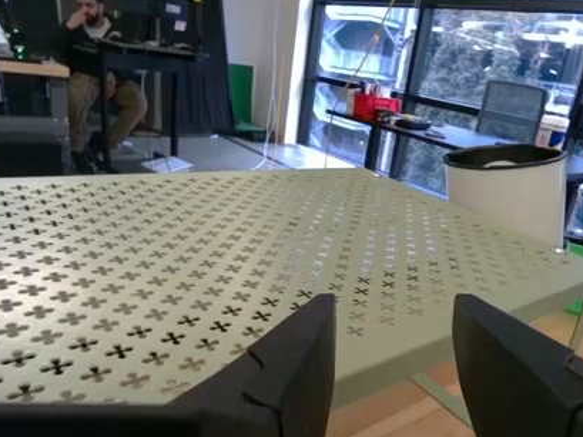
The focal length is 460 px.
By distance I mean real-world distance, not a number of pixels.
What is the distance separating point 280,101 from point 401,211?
4.965 metres

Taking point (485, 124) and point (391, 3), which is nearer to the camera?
point (485, 124)

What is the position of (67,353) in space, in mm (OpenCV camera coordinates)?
(-65, 40, 142)

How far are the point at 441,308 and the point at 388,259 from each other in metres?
0.050

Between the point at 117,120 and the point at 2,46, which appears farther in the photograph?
the point at 117,120

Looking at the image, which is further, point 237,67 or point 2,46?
point 237,67

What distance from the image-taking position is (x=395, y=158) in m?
4.193

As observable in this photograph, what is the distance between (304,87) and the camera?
5025 millimetres

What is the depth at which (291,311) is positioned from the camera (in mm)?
175

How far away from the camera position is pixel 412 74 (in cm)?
388.9

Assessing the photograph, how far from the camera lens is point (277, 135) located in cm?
513.4

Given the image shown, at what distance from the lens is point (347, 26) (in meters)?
4.538

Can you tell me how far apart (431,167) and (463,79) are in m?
0.762

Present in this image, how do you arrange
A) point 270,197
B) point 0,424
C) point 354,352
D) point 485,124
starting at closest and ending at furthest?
point 0,424 < point 354,352 < point 270,197 < point 485,124

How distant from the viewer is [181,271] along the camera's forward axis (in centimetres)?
19.8

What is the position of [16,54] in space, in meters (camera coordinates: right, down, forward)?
(-1.456, -0.875, 2.693)

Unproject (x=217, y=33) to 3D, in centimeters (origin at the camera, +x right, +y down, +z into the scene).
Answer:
(-73.3, -188.2, 488.2)

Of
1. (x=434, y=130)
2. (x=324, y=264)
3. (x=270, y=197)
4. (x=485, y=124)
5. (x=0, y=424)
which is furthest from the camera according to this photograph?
(x=485, y=124)

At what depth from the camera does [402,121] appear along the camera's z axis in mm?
2552

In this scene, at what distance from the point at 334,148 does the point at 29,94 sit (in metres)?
2.594

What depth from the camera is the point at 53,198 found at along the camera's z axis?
257 mm

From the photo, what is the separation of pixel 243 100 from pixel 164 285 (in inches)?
209.71

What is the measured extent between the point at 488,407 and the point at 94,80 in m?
3.490
